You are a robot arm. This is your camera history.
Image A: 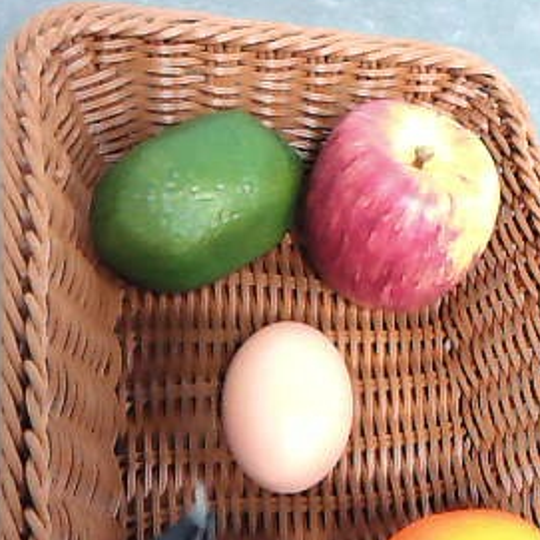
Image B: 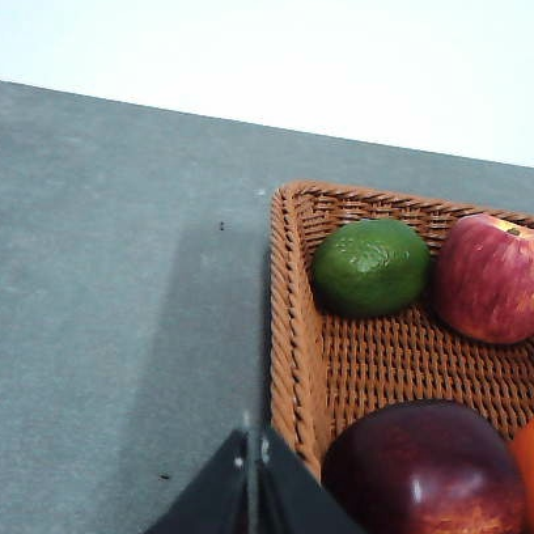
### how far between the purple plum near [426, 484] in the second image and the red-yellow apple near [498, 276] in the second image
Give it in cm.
About 17.3 centimeters.

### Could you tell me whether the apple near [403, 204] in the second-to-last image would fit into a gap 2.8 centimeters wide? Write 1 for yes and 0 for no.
0

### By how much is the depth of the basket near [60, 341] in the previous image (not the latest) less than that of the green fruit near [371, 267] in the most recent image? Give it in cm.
6.1 centimeters.

